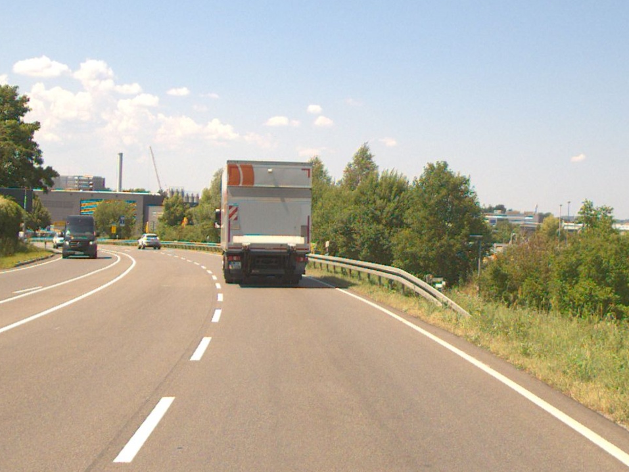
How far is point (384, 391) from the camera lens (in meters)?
10.9

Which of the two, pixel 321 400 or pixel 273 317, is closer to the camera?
pixel 321 400

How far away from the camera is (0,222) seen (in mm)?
63929

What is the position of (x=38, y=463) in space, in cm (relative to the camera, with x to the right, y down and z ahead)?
(-190, 149, 734)

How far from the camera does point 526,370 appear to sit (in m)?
12.7

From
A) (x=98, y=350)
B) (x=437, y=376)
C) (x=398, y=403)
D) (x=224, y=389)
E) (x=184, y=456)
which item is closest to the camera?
(x=184, y=456)

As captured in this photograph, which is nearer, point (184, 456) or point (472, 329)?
point (184, 456)

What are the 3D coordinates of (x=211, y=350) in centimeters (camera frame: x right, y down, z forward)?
(-142, 151, 1465)

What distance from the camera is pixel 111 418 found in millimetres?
9131

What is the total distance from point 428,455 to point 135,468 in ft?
6.86

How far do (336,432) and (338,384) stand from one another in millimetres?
2789

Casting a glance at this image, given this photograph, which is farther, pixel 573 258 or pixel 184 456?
pixel 573 258

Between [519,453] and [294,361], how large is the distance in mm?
5974

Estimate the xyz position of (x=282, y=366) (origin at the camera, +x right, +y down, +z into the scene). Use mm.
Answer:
(-387, 1512, 12896)

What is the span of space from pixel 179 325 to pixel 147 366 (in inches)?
231

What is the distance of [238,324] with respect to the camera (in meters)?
19.0

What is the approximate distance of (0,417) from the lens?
914cm

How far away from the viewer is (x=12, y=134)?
80311 mm

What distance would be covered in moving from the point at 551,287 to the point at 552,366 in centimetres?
3632

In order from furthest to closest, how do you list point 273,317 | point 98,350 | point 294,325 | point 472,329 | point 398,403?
point 273,317 > point 294,325 > point 472,329 > point 98,350 > point 398,403

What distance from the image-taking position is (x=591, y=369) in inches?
448

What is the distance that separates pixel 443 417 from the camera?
9.31 m

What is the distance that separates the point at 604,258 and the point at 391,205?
3679 centimetres
